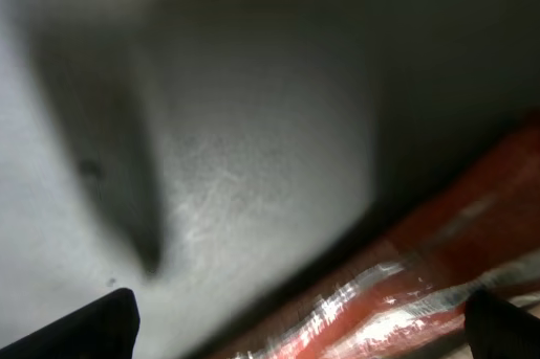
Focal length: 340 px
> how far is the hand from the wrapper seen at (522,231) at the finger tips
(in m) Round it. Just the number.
0.06
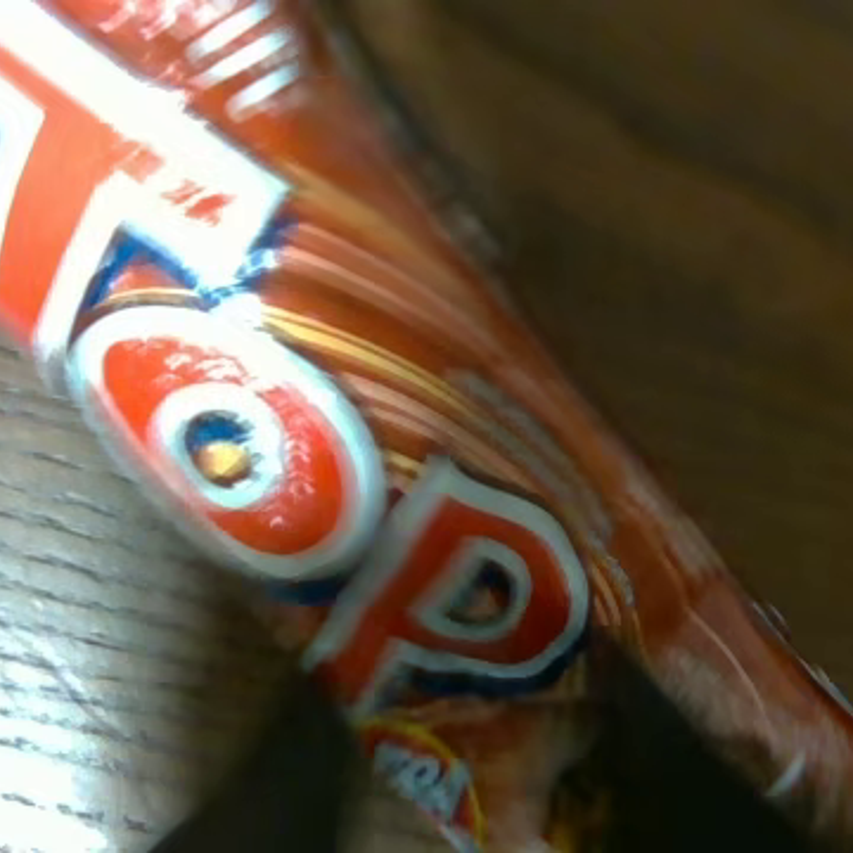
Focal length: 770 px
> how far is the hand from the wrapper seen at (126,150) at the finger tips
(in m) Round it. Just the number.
0.07
